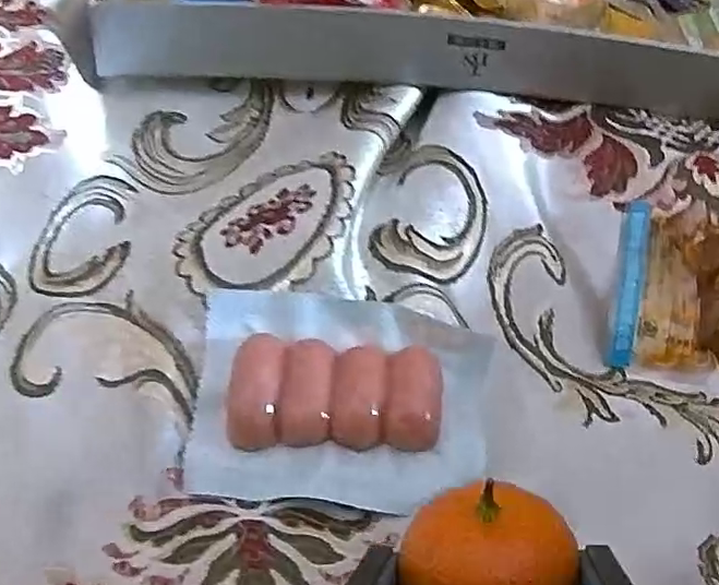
Which is further into the scene, pixel (296, 259) or pixel (11, 99)? Answer: pixel (11, 99)
Please tell me whether pixel (430, 226) or pixel (691, 0) is farther from the camera. Answer: pixel (691, 0)
How far from the camera would you say pixel (179, 384) is in cm? Answer: 25.0
Are the camera and pixel (64, 310) separated by more than 16 cm? Answer: yep
Guess how far pixel (403, 176) is from the lens. Use cm. Answer: 30.9
Give the 3D distance separating pixel (403, 176) and pixel (64, 310). Use cm. Answer: 13.5
